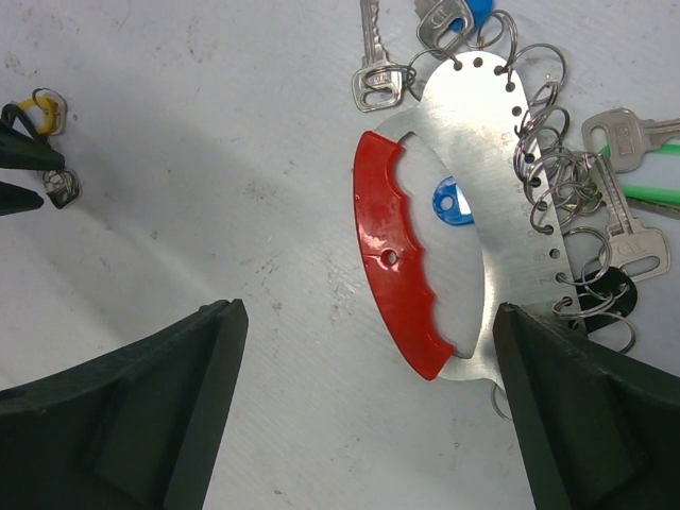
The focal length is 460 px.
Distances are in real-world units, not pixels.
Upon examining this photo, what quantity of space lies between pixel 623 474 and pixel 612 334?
5.06 inches

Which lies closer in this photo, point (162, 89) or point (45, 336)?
point (162, 89)

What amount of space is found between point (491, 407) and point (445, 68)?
0.152 meters

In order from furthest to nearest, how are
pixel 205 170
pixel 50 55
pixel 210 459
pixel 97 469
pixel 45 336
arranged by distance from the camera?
pixel 45 336 > pixel 50 55 > pixel 205 170 > pixel 210 459 > pixel 97 469

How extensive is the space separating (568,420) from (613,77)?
14.6 cm

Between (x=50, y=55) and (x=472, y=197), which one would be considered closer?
(x=472, y=197)

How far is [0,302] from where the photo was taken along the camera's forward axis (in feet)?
1.134

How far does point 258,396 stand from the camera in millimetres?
258

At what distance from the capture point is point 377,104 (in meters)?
0.214

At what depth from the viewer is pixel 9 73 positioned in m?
0.320

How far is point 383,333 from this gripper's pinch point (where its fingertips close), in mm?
78

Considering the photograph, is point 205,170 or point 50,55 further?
point 50,55

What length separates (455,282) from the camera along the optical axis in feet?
0.678

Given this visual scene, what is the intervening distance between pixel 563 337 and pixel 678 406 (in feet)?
0.155

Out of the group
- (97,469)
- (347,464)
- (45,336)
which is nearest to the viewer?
(97,469)

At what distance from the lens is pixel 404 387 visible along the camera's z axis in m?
0.221

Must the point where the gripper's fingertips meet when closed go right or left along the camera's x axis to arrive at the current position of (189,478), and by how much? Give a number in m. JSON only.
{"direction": "left", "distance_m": 0.044}

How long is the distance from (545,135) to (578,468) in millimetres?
140

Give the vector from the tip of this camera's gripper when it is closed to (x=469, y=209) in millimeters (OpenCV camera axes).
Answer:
(48, -38, 51)

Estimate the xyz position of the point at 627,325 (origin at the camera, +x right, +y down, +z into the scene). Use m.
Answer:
(0.117, 0.029, 0.178)

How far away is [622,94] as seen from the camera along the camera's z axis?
0.172 meters

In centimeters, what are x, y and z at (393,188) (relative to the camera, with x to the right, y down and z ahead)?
(2.5, -3.0, 21.1)

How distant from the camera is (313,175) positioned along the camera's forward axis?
232 mm

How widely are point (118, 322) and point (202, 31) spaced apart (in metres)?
0.180

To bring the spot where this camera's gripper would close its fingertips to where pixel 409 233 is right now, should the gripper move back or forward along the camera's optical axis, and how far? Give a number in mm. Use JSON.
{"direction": "forward", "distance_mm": 62}

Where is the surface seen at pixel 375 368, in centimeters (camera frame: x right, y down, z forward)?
(1.8, 5.6, 22.7)

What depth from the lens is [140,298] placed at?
0.288 metres
